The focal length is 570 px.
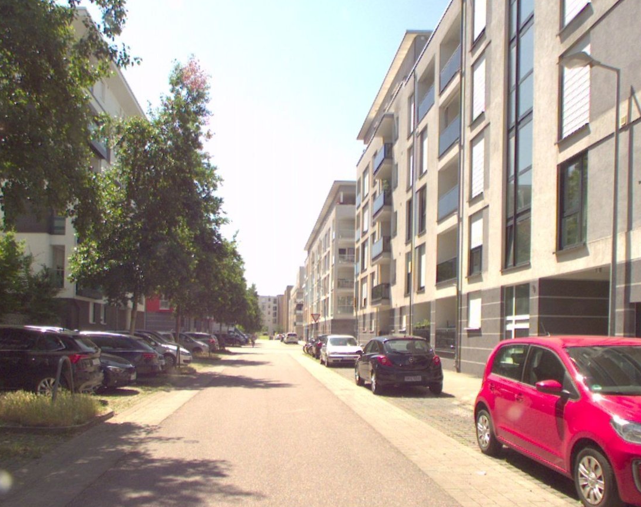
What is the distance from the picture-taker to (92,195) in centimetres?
1074

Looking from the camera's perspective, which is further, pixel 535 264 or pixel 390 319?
pixel 390 319

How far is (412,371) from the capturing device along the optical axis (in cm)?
1392

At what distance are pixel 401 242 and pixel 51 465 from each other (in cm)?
2832

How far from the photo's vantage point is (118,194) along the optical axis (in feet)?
35.9

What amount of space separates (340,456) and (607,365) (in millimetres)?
3170

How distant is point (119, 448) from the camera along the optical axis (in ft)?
22.8

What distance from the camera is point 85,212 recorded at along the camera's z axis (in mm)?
11163

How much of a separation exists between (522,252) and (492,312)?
212 cm

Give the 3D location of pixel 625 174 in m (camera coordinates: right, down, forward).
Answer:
(6.37, -1.57, 13.17)

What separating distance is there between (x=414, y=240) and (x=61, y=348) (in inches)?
868

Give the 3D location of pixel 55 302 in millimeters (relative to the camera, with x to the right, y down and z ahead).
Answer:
(-13430, 2366, 27502)

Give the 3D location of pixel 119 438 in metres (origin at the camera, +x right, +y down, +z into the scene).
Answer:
(-2.84, 2.55, 7.55)

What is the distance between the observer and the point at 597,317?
16524 mm

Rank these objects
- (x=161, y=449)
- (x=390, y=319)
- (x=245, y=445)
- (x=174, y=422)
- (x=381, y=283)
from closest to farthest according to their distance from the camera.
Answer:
(x=161, y=449) → (x=245, y=445) → (x=174, y=422) → (x=390, y=319) → (x=381, y=283)

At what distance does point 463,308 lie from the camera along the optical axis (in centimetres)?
2238

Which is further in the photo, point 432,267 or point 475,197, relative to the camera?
point 432,267

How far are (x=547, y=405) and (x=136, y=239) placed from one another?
16866mm

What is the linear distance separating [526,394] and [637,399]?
123 centimetres

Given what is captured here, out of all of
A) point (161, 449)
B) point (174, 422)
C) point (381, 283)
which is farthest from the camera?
point (381, 283)

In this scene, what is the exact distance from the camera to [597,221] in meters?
14.0

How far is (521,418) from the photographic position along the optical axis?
619cm

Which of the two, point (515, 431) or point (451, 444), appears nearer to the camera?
point (515, 431)
